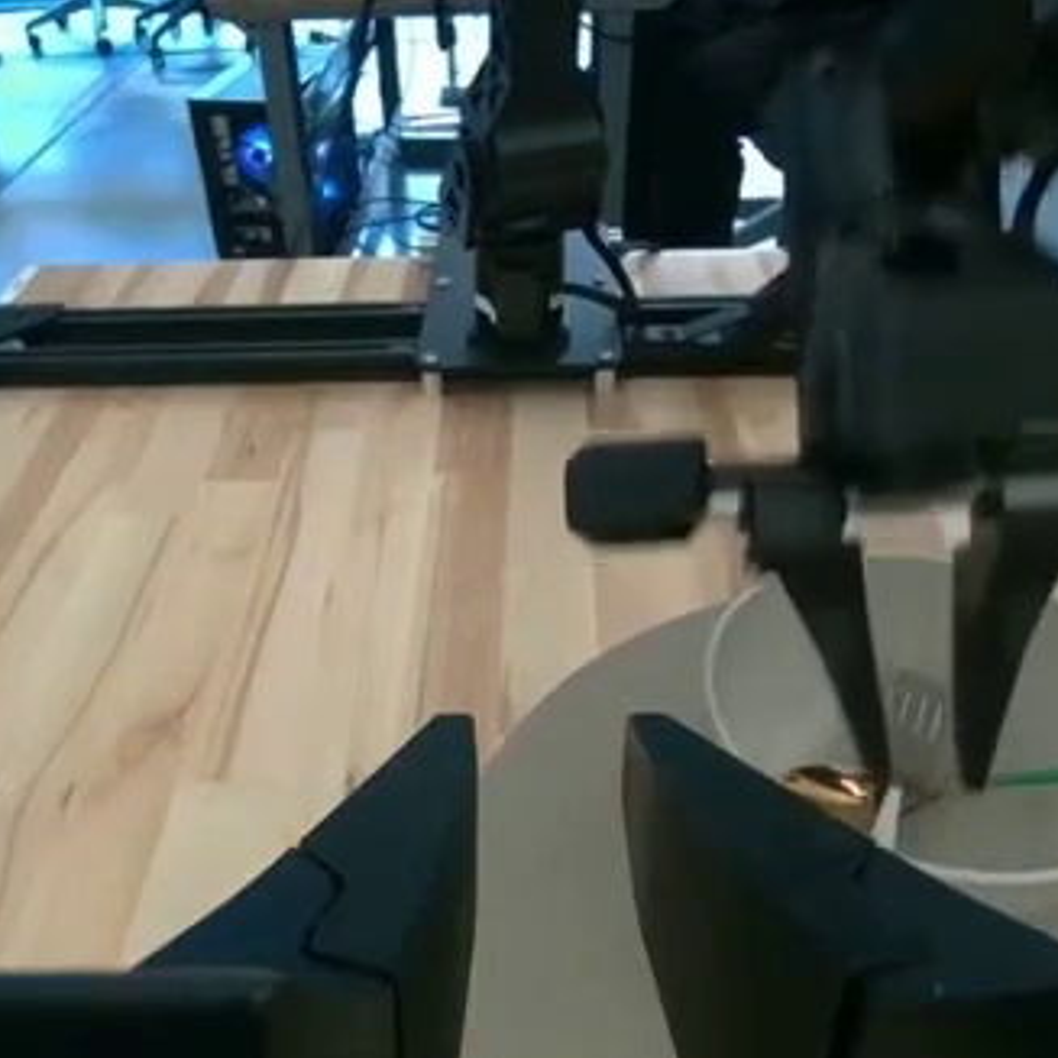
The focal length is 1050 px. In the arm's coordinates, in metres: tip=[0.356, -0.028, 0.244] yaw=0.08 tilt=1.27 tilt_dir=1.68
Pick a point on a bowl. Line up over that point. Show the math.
Bowl: at (1017, 846)
Where the gripper would land: below the image
Offset right in the image ≈ 0.162 m
Offset up in the image ≈ 0.162 m
Image right, in the arm's axes = (cos(yaw), sin(yaw)) = (cos(0.08), sin(0.08)) = (0.997, 0.080)
Image up, in the arm's axes = (-sin(yaw), cos(yaw)) = (-0.080, 0.997)
Move = offset right × image right + offset up × image up = 0.162 × (0.997, 0.080) + 0.162 × (-0.080, 0.997) = (0.149, 0.174) m
Goal = tip + move = (0.356, -0.028) + (0.149, 0.174) = (0.505, 0.146) m
Distance to move = √(0.149² + 0.174²) = 0.229 m
Lined up to begin with (within 0.02 m)? 0.229 ≥ 0.02, so no
